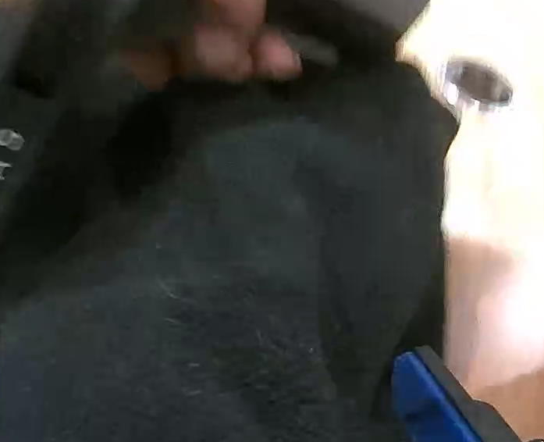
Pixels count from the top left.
**distance camera the metal grommet
Use inches. Write "None" for anything that's not in the picture.**
12.7 in

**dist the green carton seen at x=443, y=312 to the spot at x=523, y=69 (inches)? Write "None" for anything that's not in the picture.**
None

